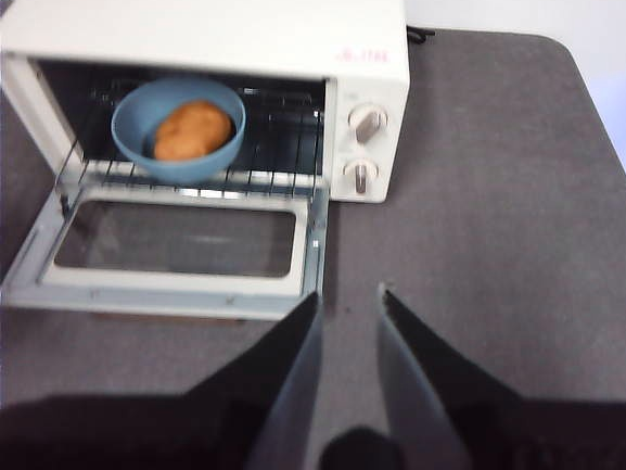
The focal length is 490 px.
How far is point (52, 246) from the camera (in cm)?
50.7
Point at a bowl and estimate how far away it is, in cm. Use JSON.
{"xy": [127, 139], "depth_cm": 47.9}
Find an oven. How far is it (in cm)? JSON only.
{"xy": [217, 10], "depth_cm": 45.2}
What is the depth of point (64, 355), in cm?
44.9
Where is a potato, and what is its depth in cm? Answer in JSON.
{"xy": [194, 130], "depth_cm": 46.5}
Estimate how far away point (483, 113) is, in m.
0.717
